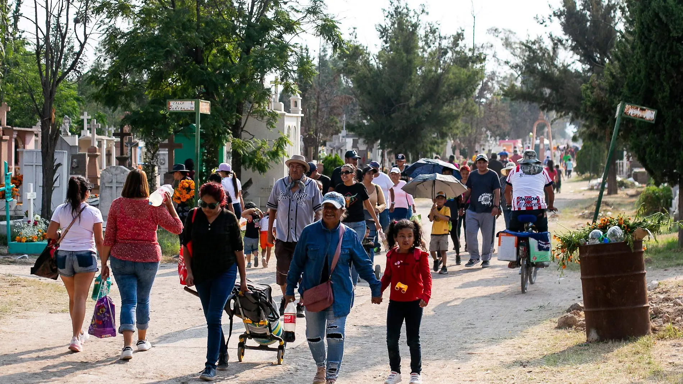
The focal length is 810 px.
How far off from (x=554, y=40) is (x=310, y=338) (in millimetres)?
27500

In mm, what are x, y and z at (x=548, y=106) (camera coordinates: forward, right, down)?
(32156, 8235, -3384)

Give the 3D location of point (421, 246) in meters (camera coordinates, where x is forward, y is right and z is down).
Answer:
(6.34, 0.63, 0.42)

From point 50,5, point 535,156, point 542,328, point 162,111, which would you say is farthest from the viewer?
point 162,111

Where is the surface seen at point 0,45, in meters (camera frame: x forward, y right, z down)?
(13.60, -5.73, -2.47)

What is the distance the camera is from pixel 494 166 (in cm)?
1842

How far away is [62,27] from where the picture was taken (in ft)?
55.9

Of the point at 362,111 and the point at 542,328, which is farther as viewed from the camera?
the point at 362,111

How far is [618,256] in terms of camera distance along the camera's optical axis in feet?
23.7

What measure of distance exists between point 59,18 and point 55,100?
31.5 metres

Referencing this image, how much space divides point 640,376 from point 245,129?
2415 cm

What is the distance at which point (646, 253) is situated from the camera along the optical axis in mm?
13641

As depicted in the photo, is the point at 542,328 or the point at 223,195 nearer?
the point at 223,195

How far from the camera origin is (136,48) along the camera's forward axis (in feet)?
66.9

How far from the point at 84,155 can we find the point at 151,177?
8.78 metres

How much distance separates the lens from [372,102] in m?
40.1

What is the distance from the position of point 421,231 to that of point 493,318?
325 centimetres

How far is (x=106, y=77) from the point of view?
21125 millimetres

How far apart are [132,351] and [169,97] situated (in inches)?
585

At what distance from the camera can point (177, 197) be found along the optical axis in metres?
13.5

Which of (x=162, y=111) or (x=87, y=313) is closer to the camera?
(x=87, y=313)

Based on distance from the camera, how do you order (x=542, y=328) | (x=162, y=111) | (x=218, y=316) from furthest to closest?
(x=162, y=111), (x=542, y=328), (x=218, y=316)

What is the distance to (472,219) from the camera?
44.8 ft
